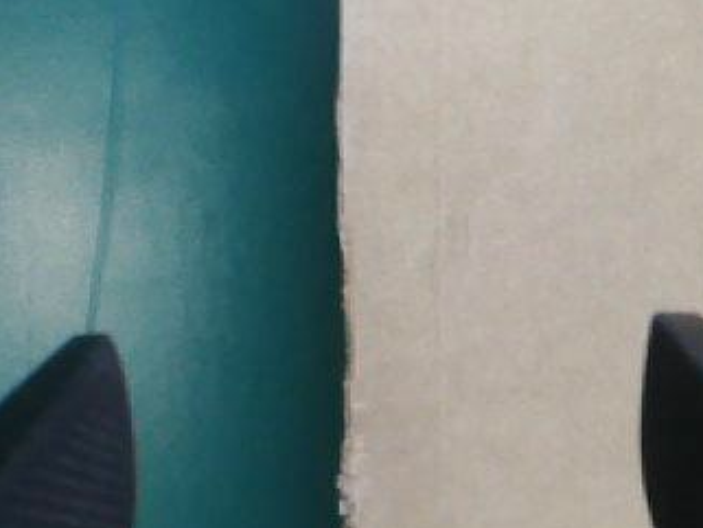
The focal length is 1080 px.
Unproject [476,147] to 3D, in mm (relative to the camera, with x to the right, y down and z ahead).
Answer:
(31, -28, 263)

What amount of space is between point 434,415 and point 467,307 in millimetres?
28

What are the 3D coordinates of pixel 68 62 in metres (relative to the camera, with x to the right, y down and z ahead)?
(-0.072, -0.051, 0.273)

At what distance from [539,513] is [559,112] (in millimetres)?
102

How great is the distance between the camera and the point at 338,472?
0.291 m

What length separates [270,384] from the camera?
0.288 m

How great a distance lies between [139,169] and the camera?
0.281 meters

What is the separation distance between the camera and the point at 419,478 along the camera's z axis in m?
0.279

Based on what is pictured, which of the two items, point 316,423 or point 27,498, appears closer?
point 27,498

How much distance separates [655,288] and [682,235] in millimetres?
15

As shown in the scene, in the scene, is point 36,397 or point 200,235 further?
point 200,235

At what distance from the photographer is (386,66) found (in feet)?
0.823

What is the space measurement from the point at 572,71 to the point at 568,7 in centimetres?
1.6

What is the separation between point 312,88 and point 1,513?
19.8 centimetres

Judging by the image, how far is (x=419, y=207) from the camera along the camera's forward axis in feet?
0.861

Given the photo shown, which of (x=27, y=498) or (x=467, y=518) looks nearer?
(x=27, y=498)

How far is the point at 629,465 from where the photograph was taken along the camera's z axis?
283mm

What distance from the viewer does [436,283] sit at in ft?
0.880

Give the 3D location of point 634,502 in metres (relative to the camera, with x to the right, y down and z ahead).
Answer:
(0.072, 0.060, 0.285)

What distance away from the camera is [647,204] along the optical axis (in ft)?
0.886
